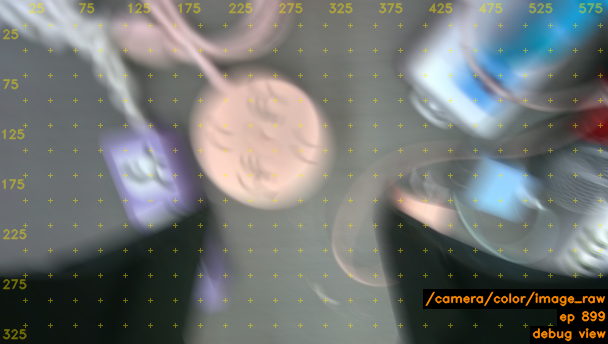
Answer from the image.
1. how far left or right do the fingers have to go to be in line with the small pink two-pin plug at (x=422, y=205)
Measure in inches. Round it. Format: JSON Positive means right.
{"right_in": 4}
